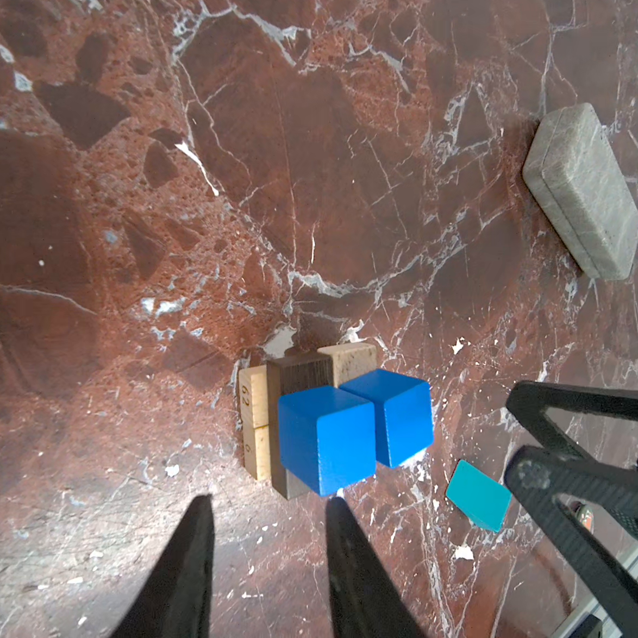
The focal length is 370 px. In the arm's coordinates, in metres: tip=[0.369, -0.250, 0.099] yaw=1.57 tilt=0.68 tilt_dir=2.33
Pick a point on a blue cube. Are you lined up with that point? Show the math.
Blue cube: pixel (325, 419)
Spot straight below the gripper: (173, 425)
Gap right in the picture ≈ 0.042 m
Gap up in the picture ≈ 0.011 m
Picture right, in the arm's axes = (cos(yaw), sin(yaw)) = (cos(1.57), sin(1.57)) = (0.001, 1.000)
Picture up, in the arm's axes = (-sin(yaw), cos(yaw)) = (-1.000, 0.001)
Move = gap right * picture right + gap up * picture up = 0.042 * (0.001, 1.000) + 0.011 * (-1.000, 0.001) = (-0.011, 0.042) m
Target = tip + move = (0.369, -0.250) + (-0.011, 0.042) = (0.358, -0.208) m
Distance to move = sqrt((-0.011)^2 + 0.042^2) = 0.043 m
Lined up (within 0.02 m)? 0.043 >= 0.02, so no
